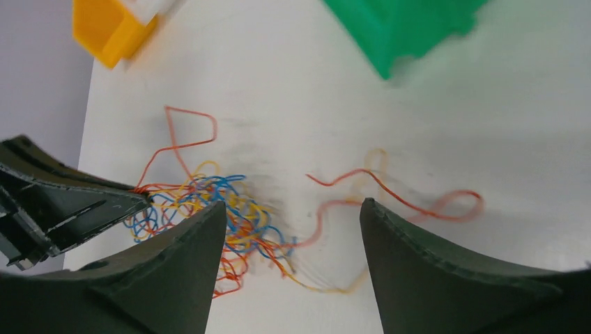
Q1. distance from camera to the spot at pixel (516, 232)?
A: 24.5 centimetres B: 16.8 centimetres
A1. B

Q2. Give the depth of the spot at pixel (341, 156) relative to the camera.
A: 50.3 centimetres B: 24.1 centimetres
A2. B

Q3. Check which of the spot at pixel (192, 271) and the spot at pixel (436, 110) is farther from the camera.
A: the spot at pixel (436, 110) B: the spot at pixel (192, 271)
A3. A

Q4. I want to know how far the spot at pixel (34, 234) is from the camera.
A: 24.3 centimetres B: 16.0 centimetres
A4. A

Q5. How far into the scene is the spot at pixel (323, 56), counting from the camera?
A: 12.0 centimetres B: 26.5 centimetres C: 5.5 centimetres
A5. B

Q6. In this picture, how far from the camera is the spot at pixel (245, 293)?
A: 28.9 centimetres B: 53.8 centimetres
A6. A

